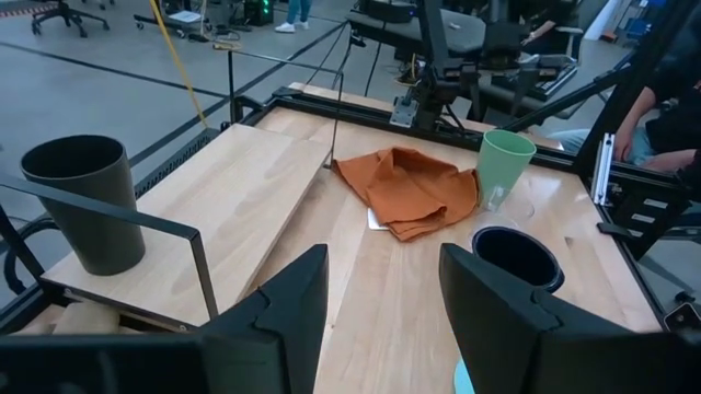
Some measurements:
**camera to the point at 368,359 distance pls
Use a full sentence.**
The distance between the lens and the point at 368,359 is 382 mm.

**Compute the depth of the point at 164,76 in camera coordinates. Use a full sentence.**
From where the picture was taken, the point at 164,76 is about 2986 mm away.

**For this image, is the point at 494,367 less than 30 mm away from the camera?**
No

